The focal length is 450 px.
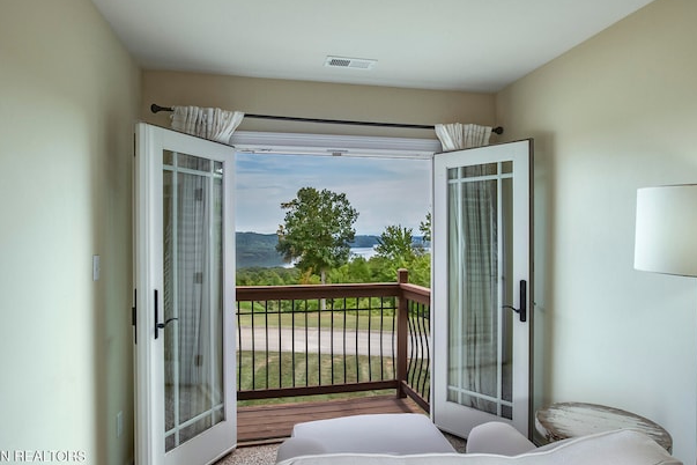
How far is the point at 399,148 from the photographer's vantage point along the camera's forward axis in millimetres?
3383

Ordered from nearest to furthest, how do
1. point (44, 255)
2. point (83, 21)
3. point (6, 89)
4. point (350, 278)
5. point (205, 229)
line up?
point (6, 89) → point (44, 255) → point (83, 21) → point (205, 229) → point (350, 278)

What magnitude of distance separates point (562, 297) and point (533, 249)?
0.34 m

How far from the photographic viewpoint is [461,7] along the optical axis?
218 centimetres

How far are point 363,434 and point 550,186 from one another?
192 cm

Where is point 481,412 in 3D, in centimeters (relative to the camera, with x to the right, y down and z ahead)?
(92, 125, 316)

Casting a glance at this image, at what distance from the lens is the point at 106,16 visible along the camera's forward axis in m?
2.26

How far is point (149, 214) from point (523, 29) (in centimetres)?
220

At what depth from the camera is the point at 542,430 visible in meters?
2.07

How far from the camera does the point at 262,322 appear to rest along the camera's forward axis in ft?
14.8

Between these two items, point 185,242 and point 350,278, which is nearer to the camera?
point 185,242

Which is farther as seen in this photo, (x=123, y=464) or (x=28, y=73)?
(x=123, y=464)

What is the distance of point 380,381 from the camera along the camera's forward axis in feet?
13.3

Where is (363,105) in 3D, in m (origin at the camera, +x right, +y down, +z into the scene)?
(0.11, -0.93, 3.33)

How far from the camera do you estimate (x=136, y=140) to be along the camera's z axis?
233 cm

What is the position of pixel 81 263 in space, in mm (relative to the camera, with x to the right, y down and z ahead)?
(-1161, 133, 1981)

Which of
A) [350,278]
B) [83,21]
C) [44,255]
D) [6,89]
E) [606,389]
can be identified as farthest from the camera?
[350,278]

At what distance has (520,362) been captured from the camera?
9.42ft

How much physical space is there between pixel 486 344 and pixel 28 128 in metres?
2.88

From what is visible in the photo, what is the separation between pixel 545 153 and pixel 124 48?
2.65 metres

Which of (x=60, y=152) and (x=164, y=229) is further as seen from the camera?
(x=164, y=229)

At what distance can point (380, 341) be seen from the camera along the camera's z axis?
4336mm

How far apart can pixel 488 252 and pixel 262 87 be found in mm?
1951
